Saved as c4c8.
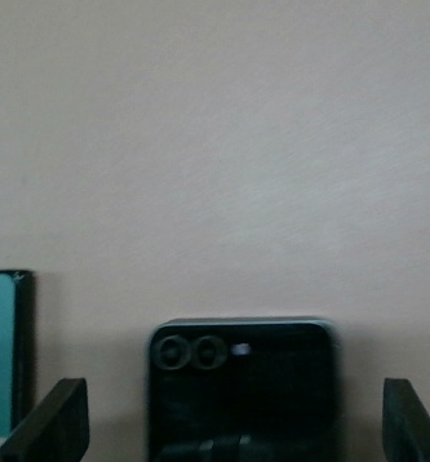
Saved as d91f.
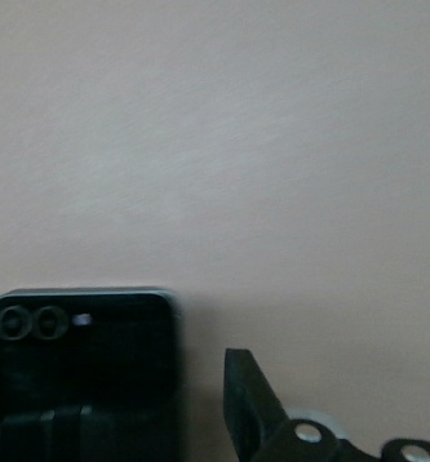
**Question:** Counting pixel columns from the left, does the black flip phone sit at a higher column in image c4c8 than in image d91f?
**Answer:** Yes.

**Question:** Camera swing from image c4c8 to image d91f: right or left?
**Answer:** Right.

